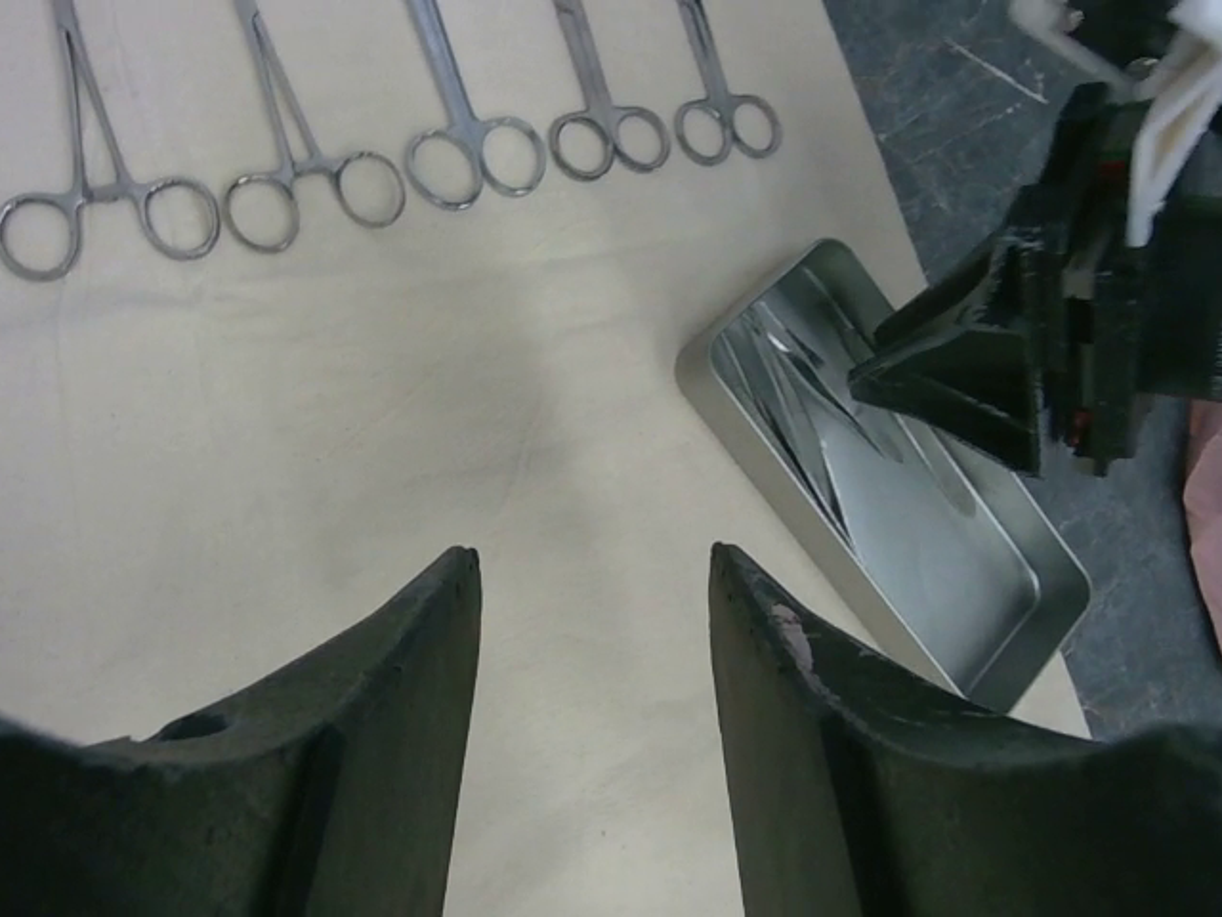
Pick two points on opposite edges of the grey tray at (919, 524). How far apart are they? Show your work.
Real span ≈ 20.5 cm
Edge pixels: (750, 299), (1034, 678)
Span in the image = √((1034 − 750)² + (678 − 299)²) = 474 px
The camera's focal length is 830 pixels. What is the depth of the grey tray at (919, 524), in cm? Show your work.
Depth = focal length × real span / span in the image = 830 × 20.5 / 474 = 35.9 cm
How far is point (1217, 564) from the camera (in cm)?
42.8
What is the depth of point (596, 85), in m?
0.338
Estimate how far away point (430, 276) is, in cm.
30.3
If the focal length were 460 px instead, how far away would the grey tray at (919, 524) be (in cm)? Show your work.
Depth = focal length × real span / span in the image = 460 × 20.5 / 474 = 19.9 cm
